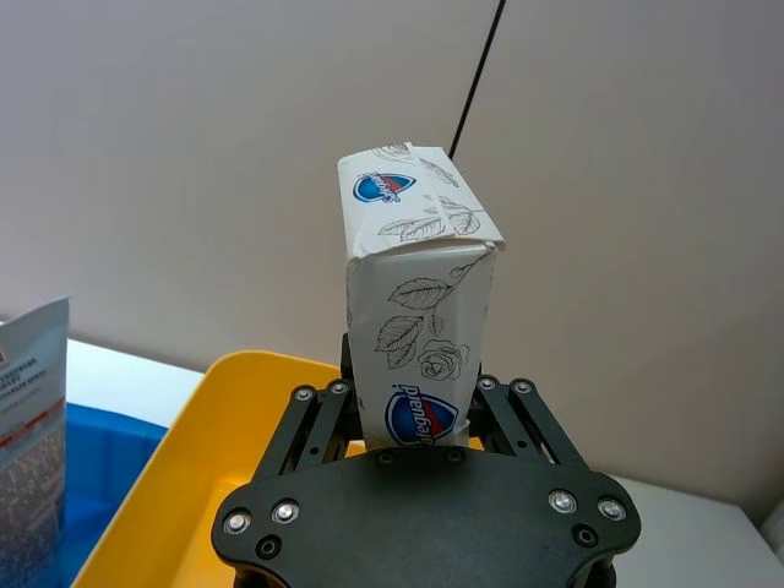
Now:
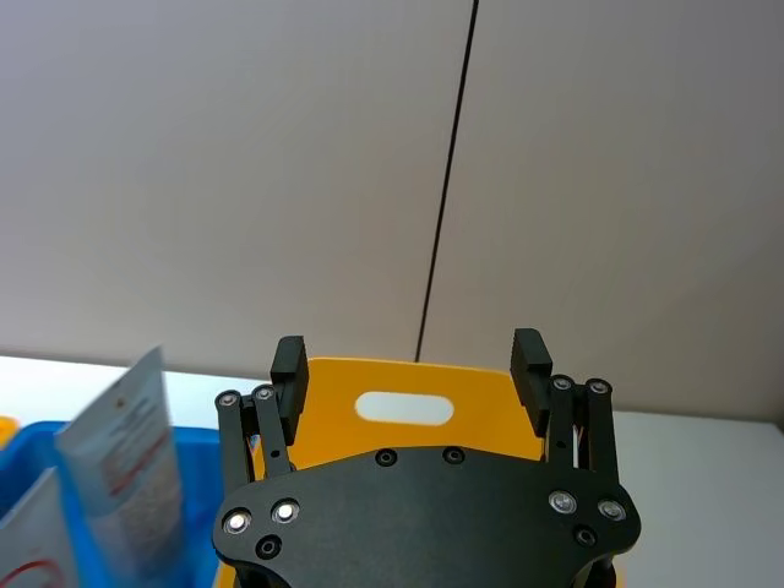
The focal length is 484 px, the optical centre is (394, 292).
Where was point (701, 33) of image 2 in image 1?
[733, 76]
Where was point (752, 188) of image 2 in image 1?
[761, 250]
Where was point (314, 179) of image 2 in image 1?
[298, 160]
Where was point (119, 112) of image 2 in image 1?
[94, 45]
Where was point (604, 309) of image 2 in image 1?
[587, 356]
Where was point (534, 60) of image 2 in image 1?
[555, 73]
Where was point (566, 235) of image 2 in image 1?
[560, 269]
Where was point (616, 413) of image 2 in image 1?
hidden
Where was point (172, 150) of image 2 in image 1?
[147, 99]
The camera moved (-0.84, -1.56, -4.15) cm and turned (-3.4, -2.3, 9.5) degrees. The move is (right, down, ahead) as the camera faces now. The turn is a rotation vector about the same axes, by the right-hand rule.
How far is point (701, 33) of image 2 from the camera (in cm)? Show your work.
Match in image 1: (733, 76)
Lens distortion: small
With the camera's turn undone = (733, 76) rotated by (3.4, 2.3, -9.5) degrees = (729, -25)
Shift in y = -25 - 33 = -58 px
Pixels from centre = -25 - 292 = -317 px
Depth = (focal length * move down - pixels from centre * move ahead) / shift = (484 * (-1.56) - (-317) * (-4.15)) / (-58) = (-755.04 - 1315.55) / (-58) = -2070.59 / (-58) = 35.7 cm
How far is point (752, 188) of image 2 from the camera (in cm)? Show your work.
Match in image 1: (761, 250)
Lens distortion: small
With the camera's turn undone = (761, 250) rotated by (3.4, 2.3, -9.5) degrees = (782, 155)
Shift in y = 155 - 188 = -33 px
Pixels from centre = 155 - 292 = -137 px
Depth = (focal length * move down - pixels from centre * move ahead) / shift = (484 * (-1.56) - (-137) * (-4.15)) / (-33) = (-755.04 - 568.55) / (-33) = -1323.59 / (-33) = 40.1 cm
